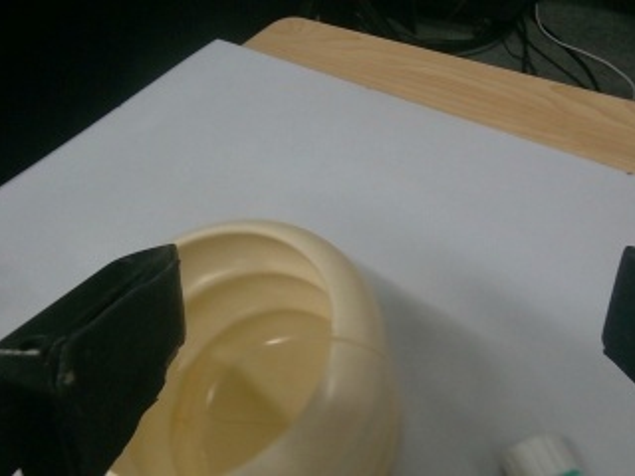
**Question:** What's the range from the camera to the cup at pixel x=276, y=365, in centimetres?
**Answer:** 21.8 cm

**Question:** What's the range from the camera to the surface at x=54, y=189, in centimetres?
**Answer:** 35.9 cm

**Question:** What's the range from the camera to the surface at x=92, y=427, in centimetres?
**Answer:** 6.3 cm

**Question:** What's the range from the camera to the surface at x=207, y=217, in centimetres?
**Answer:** 30.1 cm

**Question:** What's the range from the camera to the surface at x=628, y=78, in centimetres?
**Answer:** 118.6 cm

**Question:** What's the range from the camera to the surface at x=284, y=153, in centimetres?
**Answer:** 32.4 cm

